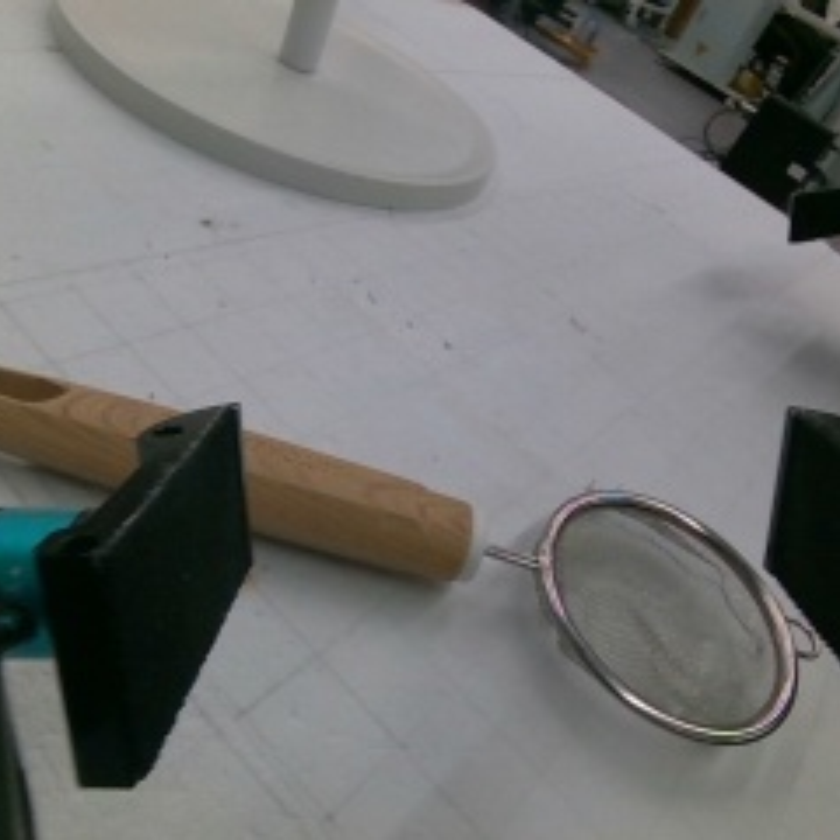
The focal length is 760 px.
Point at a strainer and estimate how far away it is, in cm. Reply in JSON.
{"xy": [670, 621], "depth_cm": 20.4}
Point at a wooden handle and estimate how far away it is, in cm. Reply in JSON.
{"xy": [341, 509], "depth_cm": 16.1}
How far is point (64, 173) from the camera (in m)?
0.24
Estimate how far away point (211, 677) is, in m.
0.14
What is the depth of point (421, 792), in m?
0.14
